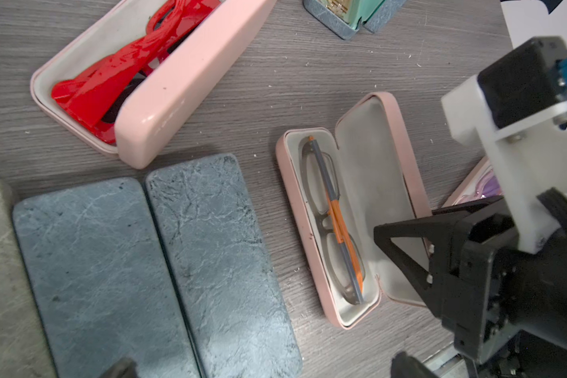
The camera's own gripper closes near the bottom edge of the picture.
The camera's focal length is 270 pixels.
lateral and vertical gripper move to the pink case located at (368, 149): 0.088 meters to the right, 0.039 meters up
the pink case located at (368, 149) depth along approach from the fingertips: 0.158 meters
jaw tip to the grey case located at (242, 333) distance: 0.084 meters
